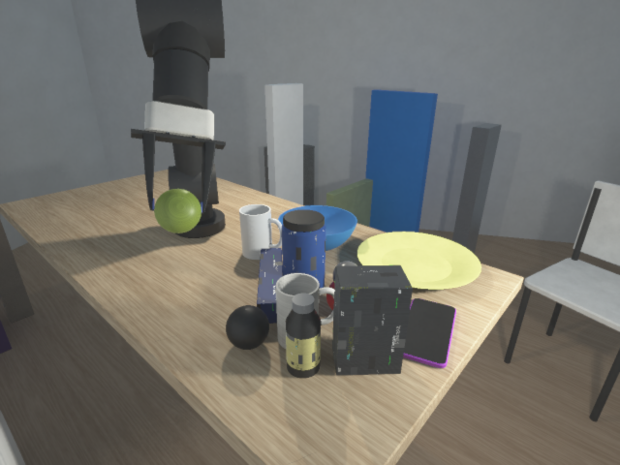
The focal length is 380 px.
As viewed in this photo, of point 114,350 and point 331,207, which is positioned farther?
point 114,350

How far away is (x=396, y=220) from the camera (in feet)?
8.606

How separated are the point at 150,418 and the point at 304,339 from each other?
1368 mm

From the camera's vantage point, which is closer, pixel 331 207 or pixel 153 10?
pixel 153 10

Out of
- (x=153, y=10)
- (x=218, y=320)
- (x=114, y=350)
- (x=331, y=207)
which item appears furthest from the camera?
(x=114, y=350)

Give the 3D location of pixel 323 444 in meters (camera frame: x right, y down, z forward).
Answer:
(0.015, 0.248, 0.444)

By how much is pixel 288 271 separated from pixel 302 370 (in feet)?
0.703

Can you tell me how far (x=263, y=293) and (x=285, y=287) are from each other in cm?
7.1

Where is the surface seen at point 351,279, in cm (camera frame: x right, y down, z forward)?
(5.4, 6.2, 49.8)

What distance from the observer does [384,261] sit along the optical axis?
0.840 metres

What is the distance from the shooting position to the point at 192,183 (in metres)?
0.908

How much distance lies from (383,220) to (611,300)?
1.412 m

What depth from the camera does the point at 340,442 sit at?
1.463 ft

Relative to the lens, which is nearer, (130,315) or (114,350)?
(130,315)

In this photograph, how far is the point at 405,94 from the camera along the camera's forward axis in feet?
7.555

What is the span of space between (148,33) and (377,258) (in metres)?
0.595

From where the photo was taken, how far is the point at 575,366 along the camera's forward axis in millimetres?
1820

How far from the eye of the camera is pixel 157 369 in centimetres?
57.6

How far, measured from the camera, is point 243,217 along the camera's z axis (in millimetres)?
816

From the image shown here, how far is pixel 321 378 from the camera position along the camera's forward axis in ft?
1.756

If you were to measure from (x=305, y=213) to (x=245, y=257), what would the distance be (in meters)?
0.227

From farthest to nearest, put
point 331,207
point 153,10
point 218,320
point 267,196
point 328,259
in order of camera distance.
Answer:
point 267,196, point 331,207, point 328,259, point 218,320, point 153,10

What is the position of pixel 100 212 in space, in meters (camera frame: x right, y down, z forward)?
(-0.611, -0.058, 1.103)
